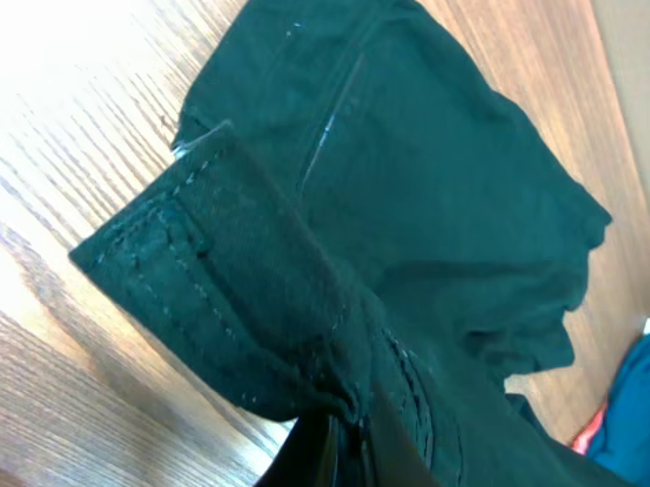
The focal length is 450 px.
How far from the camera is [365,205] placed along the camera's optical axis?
1.211 feet

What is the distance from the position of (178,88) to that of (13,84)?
3.32 inches

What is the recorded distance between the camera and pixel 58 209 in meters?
0.257

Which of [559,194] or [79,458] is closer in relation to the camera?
[79,458]

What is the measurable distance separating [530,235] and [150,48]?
1.351ft

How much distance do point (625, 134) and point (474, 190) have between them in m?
0.348

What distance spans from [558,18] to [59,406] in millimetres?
599

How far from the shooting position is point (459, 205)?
42.6cm

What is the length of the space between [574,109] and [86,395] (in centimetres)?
58.2

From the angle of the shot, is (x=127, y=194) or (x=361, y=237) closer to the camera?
(x=127, y=194)

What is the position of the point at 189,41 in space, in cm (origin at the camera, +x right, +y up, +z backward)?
(-8.5, 12.7, -28.5)

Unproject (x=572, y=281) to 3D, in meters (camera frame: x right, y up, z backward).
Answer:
(0.303, -0.046, -0.527)

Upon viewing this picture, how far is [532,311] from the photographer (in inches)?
19.40

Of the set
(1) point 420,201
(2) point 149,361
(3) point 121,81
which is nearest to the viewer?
(3) point 121,81

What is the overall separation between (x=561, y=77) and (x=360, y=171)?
0.322 meters

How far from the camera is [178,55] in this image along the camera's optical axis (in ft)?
0.928

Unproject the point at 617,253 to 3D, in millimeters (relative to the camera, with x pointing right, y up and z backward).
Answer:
(435, -15, -635)

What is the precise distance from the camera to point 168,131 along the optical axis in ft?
0.932

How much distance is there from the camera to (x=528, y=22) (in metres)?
0.467

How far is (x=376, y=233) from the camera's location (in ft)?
1.239

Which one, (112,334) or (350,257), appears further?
(350,257)

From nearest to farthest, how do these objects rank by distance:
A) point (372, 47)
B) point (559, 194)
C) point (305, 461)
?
1. point (305, 461)
2. point (372, 47)
3. point (559, 194)

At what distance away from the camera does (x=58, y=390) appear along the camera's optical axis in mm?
266
